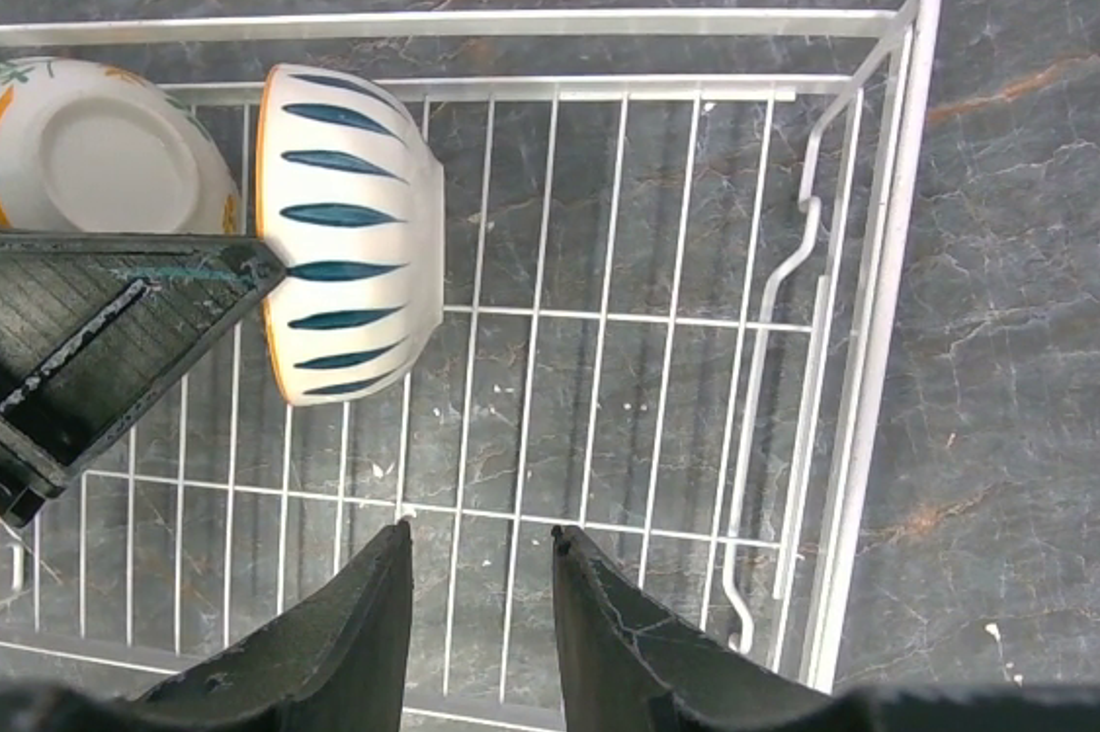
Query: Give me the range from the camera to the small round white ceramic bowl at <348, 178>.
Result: About 21.5 cm.
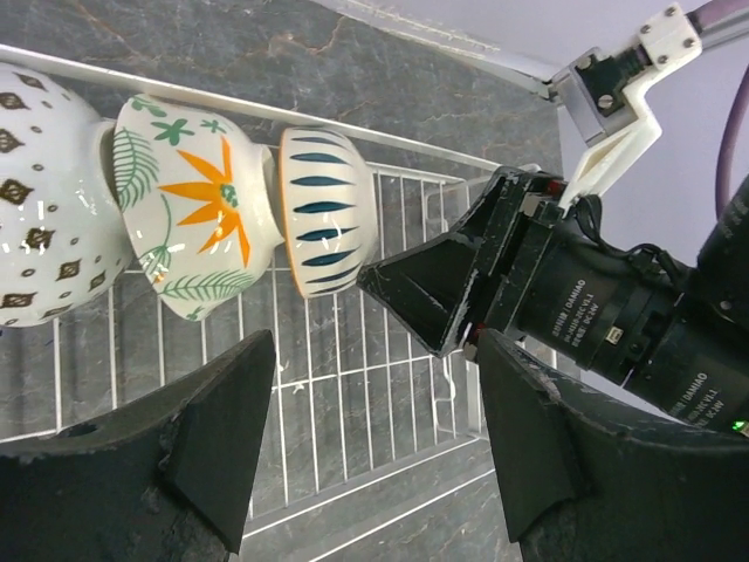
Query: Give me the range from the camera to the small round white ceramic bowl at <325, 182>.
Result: About 25.3 cm.
